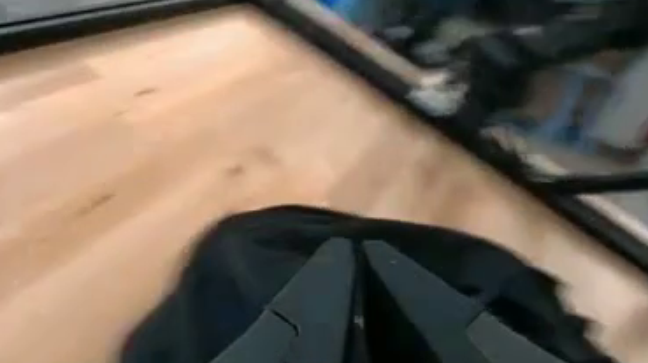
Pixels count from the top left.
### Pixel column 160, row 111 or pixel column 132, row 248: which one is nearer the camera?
pixel column 132, row 248

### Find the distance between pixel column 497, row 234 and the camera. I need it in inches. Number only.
25.0

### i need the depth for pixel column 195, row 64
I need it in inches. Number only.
24.0

